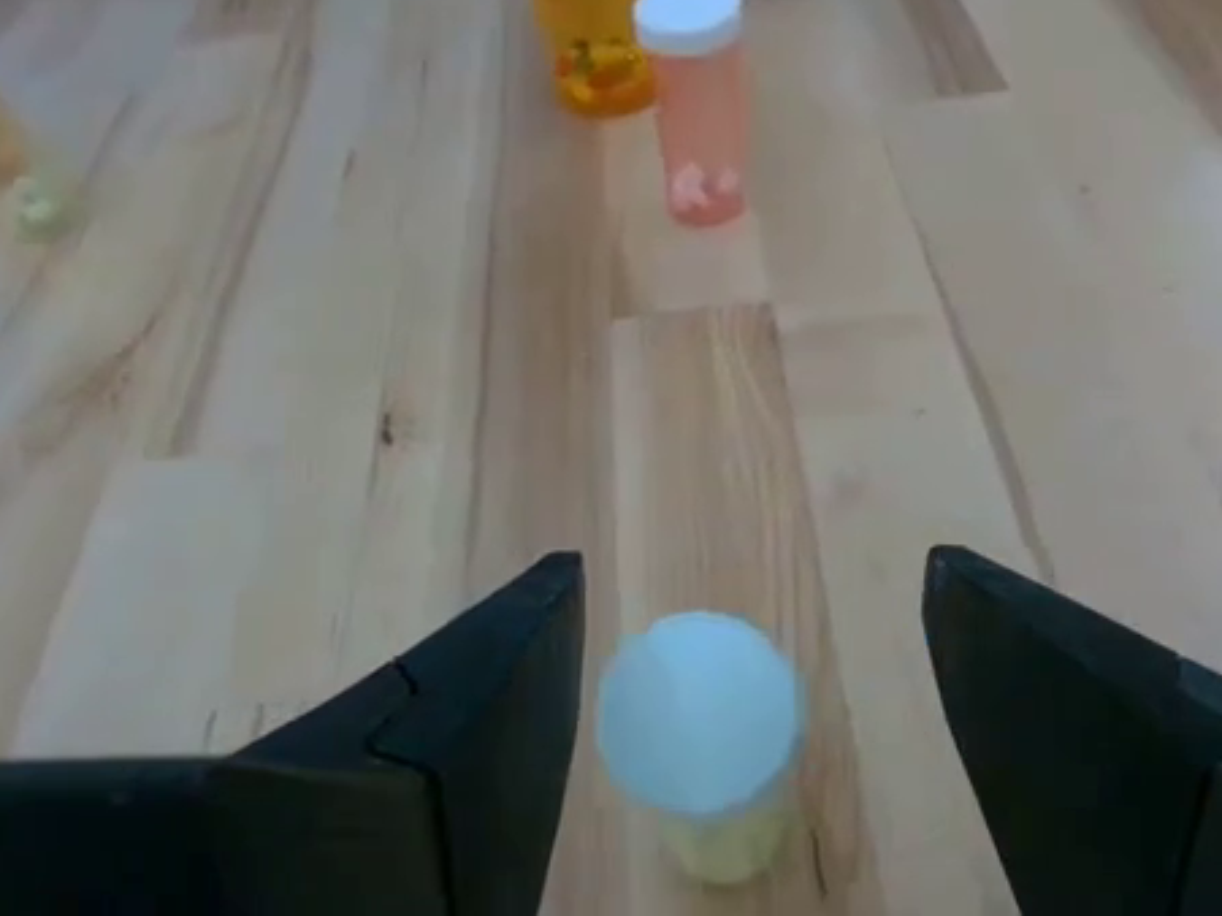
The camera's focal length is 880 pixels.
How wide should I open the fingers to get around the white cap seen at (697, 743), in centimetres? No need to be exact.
I'd say 3 centimetres.

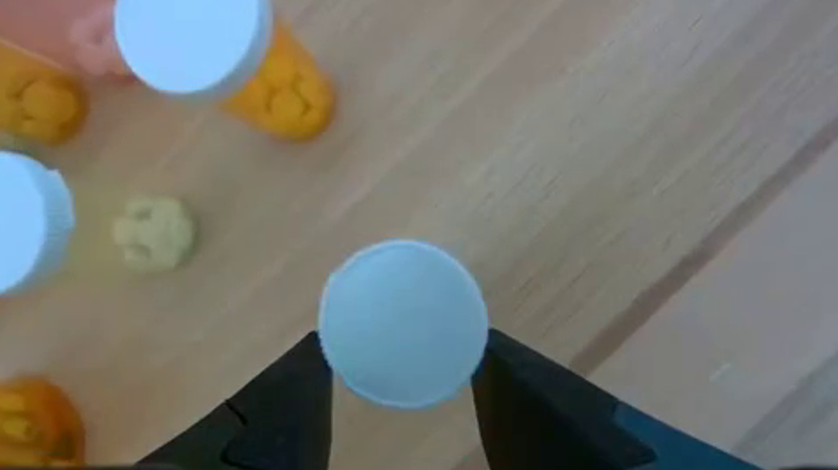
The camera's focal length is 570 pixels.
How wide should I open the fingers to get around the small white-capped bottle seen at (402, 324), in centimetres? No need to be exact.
I'd say 3 centimetres.

